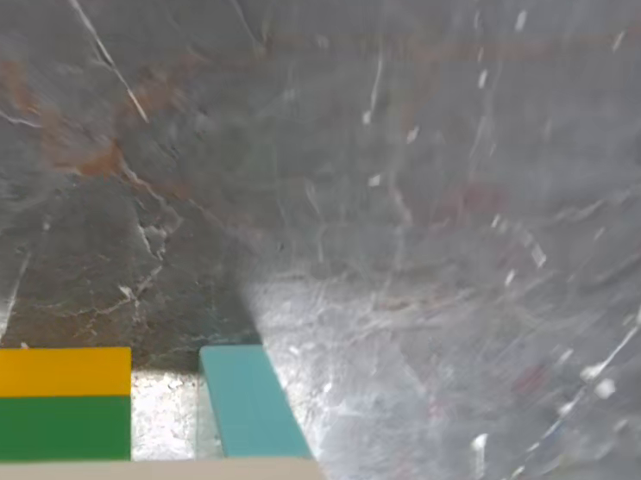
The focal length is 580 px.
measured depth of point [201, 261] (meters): 0.130
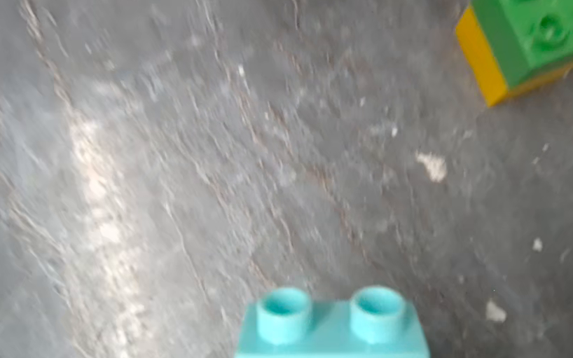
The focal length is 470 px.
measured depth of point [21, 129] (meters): 0.179
